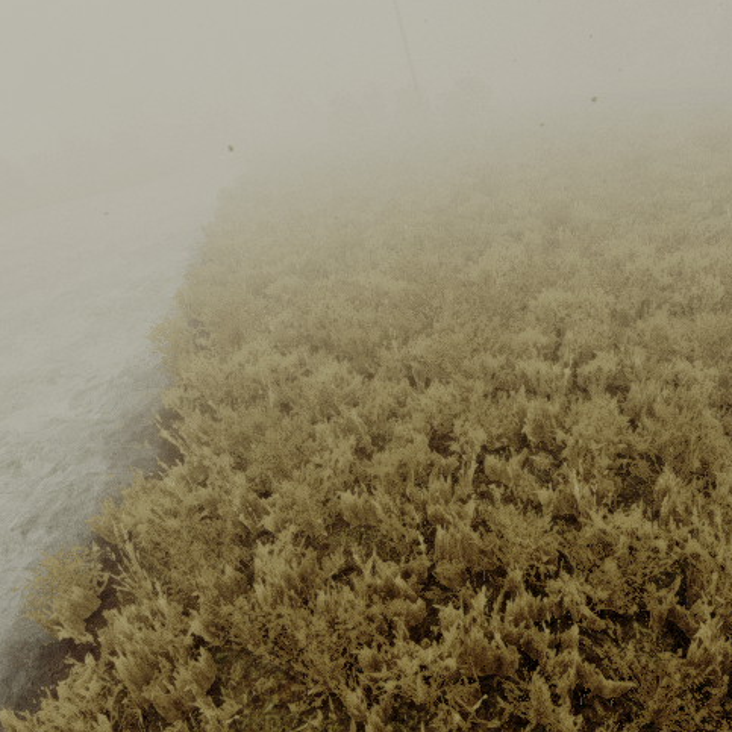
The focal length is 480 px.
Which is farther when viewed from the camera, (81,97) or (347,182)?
(81,97)

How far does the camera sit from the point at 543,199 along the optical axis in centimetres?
1025

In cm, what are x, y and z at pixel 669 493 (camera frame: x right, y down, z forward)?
(229, 96, 349)

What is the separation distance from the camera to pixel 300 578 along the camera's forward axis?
3.47 m

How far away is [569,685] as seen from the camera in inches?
98.2

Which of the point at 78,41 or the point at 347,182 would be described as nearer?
the point at 347,182

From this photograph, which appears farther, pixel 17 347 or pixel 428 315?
pixel 17 347

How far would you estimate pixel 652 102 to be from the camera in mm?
23822

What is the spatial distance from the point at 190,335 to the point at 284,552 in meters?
4.94

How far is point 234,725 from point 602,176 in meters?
12.8

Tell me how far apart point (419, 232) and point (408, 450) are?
6407 millimetres

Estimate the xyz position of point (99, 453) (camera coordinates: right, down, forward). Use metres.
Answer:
(-3.09, 1.03, 5.90)

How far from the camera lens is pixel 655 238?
296 inches

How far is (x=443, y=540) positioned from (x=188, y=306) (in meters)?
7.07

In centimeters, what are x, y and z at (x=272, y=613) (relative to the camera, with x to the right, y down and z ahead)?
(-59, 159, 316)

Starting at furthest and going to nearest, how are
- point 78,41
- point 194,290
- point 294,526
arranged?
point 78,41 → point 194,290 → point 294,526

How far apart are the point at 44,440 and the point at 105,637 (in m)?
3.85

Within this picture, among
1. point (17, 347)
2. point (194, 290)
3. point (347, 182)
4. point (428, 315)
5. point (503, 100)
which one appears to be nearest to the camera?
point (428, 315)

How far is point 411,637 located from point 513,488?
1456 mm

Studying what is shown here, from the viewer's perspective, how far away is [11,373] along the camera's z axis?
865 cm

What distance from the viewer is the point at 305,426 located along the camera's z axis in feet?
15.2

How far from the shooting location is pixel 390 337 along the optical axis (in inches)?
241
